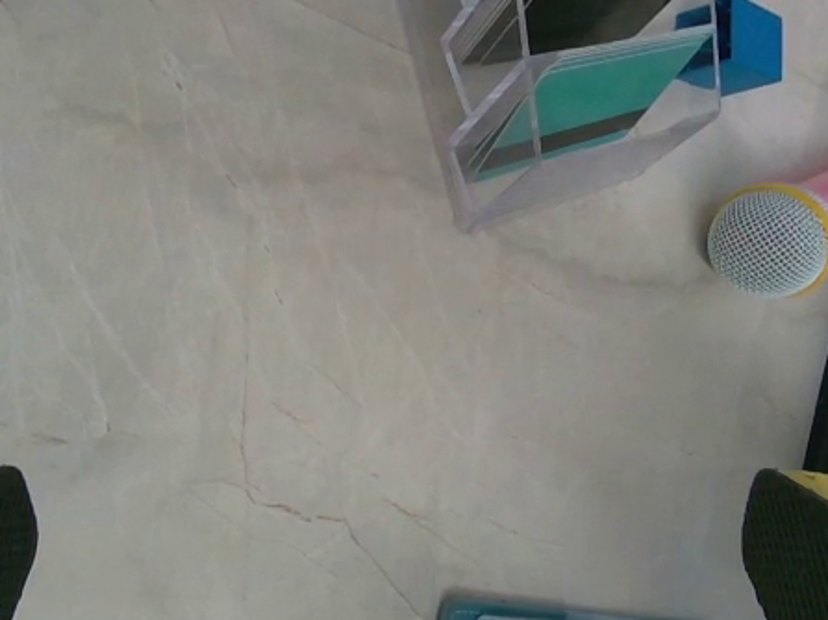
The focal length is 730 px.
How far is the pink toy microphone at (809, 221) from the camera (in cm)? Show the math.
Actual size ≈ 4.1 cm
Endpoints: (797, 185), (827, 276)
Size in pixels = √((827 - 797)² + (276 - 185)²) = 96 px
Depth = focal length · actual size / size in pixels = 730 · 4.1 / 96 = 31.2 cm
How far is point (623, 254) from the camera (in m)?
0.313
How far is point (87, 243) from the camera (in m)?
0.202
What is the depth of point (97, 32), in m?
0.208
